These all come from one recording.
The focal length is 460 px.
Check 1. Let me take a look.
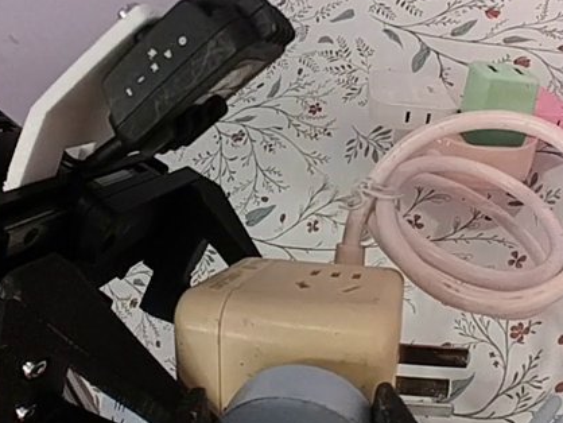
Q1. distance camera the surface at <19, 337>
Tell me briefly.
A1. 0.095 meters from the camera.

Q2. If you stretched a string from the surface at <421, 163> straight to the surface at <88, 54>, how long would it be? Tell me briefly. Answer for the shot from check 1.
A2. Close to 0.130 meters.

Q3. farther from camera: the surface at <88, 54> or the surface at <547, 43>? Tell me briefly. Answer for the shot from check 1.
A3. The surface at <547, 43> is deeper.

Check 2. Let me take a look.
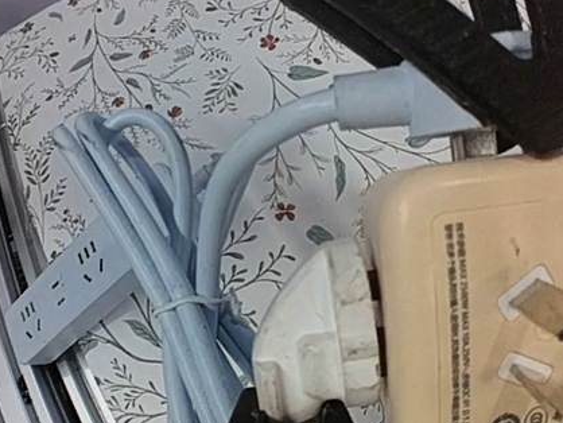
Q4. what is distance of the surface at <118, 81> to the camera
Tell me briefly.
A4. Maybe 0.383 meters.

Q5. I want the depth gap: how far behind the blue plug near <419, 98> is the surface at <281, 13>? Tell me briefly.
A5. I'd say 0.321 meters.

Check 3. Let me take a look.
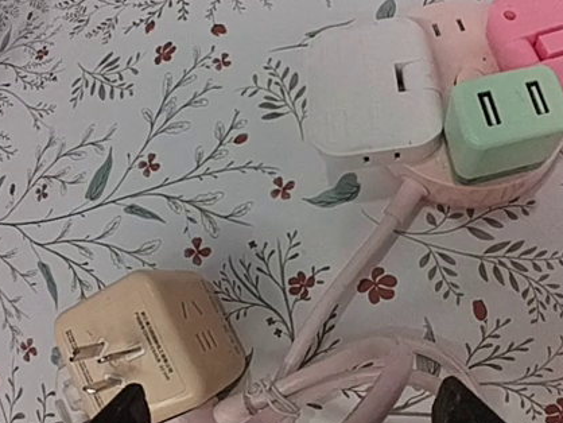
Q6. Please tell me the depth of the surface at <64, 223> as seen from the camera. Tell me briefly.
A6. Depth: 0.266 meters.

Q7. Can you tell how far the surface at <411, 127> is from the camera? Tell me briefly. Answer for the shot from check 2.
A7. 0.082 meters, roughly.

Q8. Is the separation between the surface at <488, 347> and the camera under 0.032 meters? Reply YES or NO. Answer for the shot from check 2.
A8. NO

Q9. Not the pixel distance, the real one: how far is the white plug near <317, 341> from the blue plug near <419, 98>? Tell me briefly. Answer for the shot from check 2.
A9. Roughly 0.047 meters.

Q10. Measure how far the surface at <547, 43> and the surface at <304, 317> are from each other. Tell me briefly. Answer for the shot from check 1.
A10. Estimated: 0.368 meters.

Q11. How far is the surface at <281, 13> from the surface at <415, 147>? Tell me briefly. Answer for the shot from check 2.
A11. They're about 0.183 meters apart.

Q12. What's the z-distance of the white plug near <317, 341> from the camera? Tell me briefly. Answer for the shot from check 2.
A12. 0.080 meters, roughly.

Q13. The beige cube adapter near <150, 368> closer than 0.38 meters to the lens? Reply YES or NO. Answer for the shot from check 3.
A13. YES

